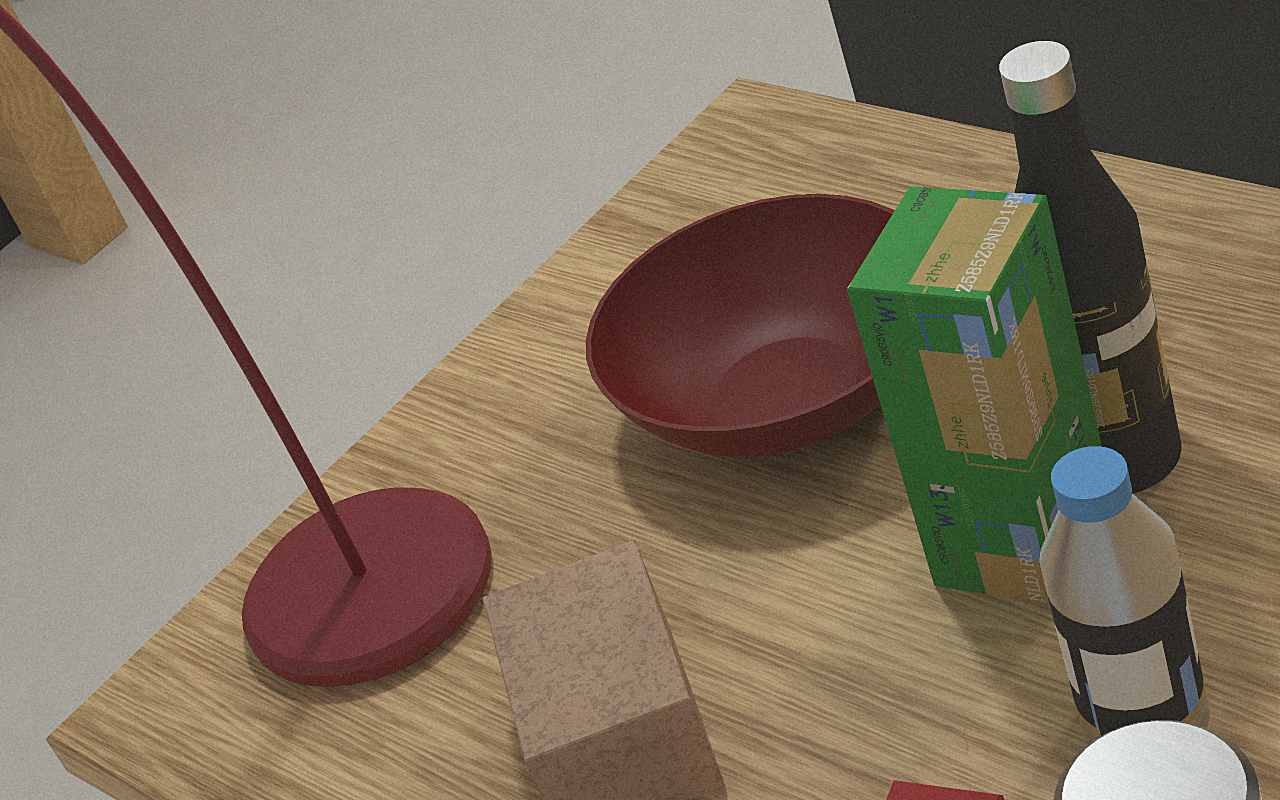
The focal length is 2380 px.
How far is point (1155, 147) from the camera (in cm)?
147.6
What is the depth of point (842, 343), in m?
1.274
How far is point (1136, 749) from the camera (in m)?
0.877
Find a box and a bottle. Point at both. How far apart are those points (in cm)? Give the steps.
Box: at (975, 378), depth ≈ 101.3 cm
Bottle: at (1095, 262), depth ≈ 104.8 cm
Offset in the image plane ≈ 7.7 cm
Depth offset = 104.8 − 101.3 = 3.5 cm
Straight-line distance = √(offset in the image plane² + depth offset²) = √(7.7² + 3.5²) = 8.5 cm
